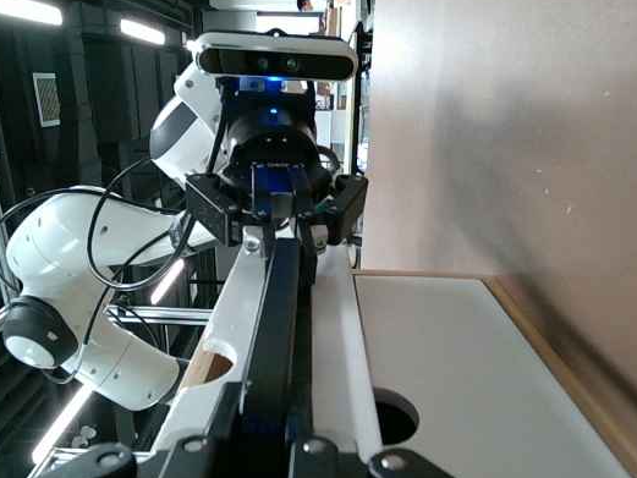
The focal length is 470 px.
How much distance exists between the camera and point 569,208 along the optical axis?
0.288 metres

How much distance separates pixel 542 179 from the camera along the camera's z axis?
32.2 cm

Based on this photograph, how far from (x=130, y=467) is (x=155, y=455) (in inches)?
0.52

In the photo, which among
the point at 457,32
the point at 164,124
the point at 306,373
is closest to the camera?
the point at 306,373

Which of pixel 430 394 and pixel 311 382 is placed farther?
pixel 430 394

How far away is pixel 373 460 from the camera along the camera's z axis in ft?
0.368

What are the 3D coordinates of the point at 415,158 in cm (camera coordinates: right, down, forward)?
(14.5, -12.1, 71.9)

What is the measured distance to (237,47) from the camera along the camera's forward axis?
0.996 feet

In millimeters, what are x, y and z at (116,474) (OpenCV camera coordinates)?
(-45, 53, 104)

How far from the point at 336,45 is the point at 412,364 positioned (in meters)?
0.204

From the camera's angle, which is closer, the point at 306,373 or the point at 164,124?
the point at 306,373

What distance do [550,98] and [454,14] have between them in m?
0.266

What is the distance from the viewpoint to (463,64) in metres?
0.494

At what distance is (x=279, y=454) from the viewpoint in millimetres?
131

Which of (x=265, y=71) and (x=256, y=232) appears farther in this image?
(x=265, y=71)

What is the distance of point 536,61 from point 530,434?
0.248 metres

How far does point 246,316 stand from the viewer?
0.249 m

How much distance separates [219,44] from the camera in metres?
0.301

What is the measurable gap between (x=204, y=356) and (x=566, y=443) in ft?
0.601

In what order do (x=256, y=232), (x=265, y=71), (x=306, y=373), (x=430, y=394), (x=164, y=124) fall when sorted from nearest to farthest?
(x=306, y=373)
(x=430, y=394)
(x=256, y=232)
(x=265, y=71)
(x=164, y=124)

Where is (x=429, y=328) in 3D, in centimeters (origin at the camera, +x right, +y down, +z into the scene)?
(7.1, 5.8, 30.8)

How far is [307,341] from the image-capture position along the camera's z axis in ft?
0.694

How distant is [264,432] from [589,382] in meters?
0.210
